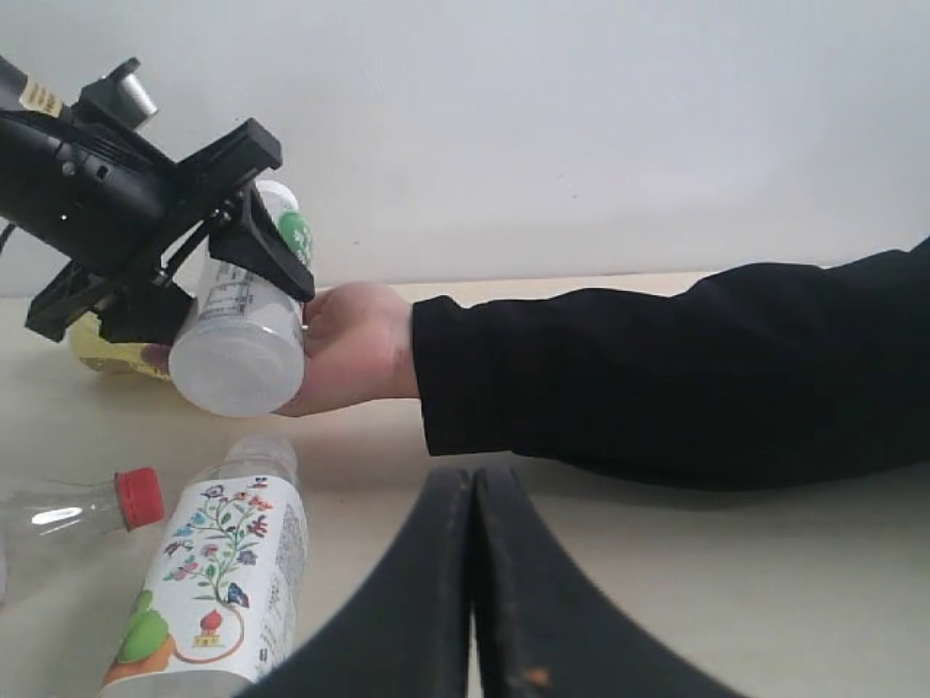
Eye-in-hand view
1. Up or down: where is the red cap near 137,486 in the image relative to the yellow bottle?
1. down 2. up
1
2. i want the yellow bottle near 95,352 where the label near 214,610 is. how far left/right, up/down and forward/back in camera terms?
1. left: 0.183 metres, up: 0.086 metres and back: 0.271 metres 2. left: 0.183 metres, down: 0.086 metres and back: 0.271 metres 3. right: 0.183 metres, down: 0.086 metres and back: 0.271 metres 4. right: 0.183 metres, up: 0.086 metres and back: 0.271 metres
3
